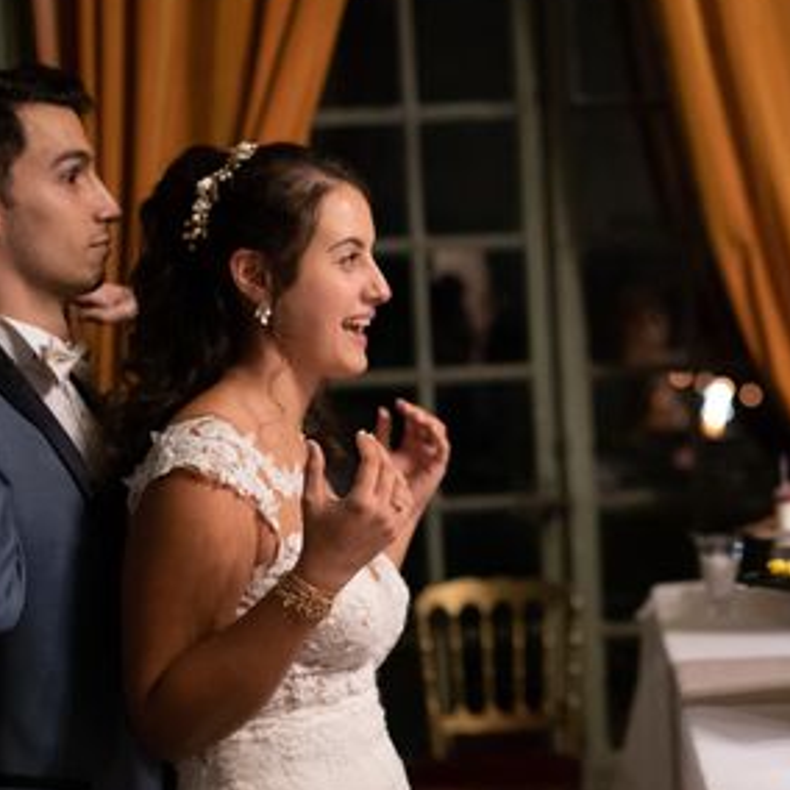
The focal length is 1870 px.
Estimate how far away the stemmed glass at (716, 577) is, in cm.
381.8
